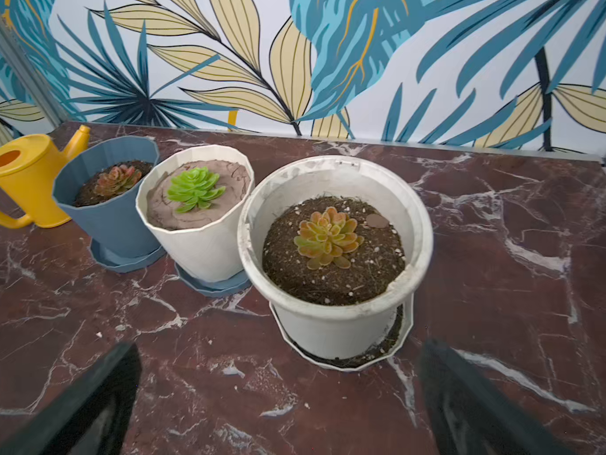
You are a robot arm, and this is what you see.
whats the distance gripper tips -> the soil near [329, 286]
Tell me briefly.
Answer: My estimate: 184 millimetres.
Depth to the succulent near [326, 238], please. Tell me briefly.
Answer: The camera is 279 millimetres from the succulent near [326, 238].
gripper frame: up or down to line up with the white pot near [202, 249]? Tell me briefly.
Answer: It's down in the gripper's frame.
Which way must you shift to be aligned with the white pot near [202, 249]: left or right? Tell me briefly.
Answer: Hmm, left.
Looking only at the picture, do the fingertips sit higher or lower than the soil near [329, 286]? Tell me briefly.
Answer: The fingertips are lower in the picture.
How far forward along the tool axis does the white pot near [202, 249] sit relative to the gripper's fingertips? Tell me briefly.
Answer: 196 millimetres in the pointing direction.
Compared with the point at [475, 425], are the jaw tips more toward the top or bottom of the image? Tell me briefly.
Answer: The jaw tips are nearer the top of the image than the point at [475, 425].
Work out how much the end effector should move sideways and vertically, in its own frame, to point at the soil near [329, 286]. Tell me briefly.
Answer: The gripper should go 46 millimetres right and 109 millimetres down.
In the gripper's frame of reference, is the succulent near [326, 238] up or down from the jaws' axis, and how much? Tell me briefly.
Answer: Shift 78 millimetres down.
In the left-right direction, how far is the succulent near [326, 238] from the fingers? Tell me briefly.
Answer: Roughly 45 millimetres right for the succulent near [326, 238].
